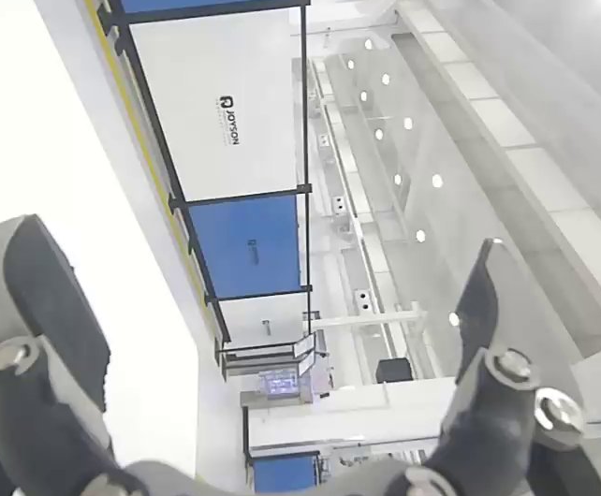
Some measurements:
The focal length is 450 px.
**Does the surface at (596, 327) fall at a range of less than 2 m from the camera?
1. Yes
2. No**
2.

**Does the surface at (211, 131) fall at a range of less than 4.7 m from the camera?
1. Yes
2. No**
1.

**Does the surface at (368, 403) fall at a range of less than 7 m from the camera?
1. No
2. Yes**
2.

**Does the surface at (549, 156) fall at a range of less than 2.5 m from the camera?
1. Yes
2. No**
2.

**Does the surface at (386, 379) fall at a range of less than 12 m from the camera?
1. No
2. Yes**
2.

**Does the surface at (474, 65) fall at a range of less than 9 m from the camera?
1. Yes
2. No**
1.

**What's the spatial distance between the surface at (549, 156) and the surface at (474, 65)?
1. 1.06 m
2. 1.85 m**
2.

